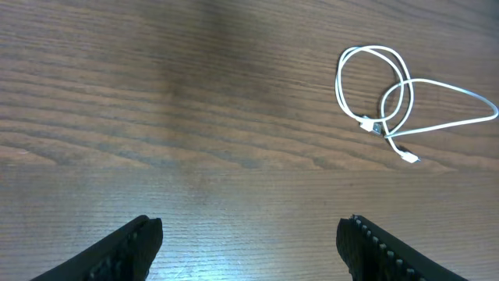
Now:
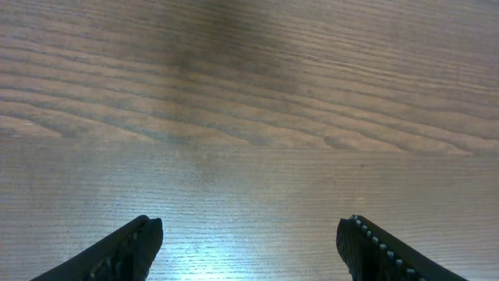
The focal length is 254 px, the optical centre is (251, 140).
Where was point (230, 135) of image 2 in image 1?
[221, 159]
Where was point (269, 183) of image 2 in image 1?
[260, 204]
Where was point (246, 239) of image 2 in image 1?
[239, 261]
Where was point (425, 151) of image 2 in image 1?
[411, 168]
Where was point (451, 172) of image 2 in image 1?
[437, 189]
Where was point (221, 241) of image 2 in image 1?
[214, 264]
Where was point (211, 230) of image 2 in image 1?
[204, 253]
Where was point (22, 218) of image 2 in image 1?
[13, 247]
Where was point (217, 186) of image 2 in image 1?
[209, 209]
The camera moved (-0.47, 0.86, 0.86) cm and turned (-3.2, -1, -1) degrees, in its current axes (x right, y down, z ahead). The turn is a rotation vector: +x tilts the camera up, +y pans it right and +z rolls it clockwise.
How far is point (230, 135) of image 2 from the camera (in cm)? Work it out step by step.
Match in image 1: (221, 159)
Lens distortion: small
Corrected for the turn = (221, 159) rotated by (3.2, 1, 1) degrees = (225, 144)
Shift in y = 144 − 135 = 9 px, too small to triangulate
Estimated depth ≈ 24.2 cm
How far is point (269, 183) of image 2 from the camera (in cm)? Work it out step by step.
Match in image 1: (260, 204)
Lens distortion: small
Corrected for the turn = (260, 204) rotated by (3.2, 1, 1) degrees = (263, 189)
Shift in x = 263 − 269 = -6 px, too small to triangulate
Estimated depth ≈ 25.1 cm
